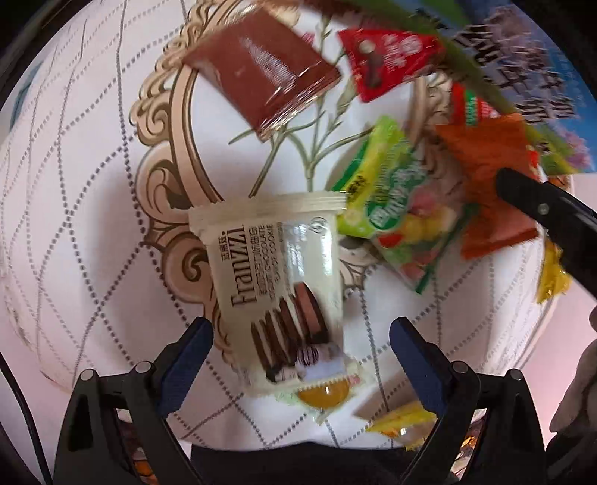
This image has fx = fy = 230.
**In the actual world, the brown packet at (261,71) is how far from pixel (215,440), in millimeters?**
That's roughly 233 mm.

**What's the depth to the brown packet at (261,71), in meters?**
Roughly 0.083 m from the viewpoint.

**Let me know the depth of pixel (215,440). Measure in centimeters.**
About 11.9 cm.

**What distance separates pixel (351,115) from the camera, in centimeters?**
Around 10.2 cm.

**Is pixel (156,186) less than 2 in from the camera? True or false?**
False.

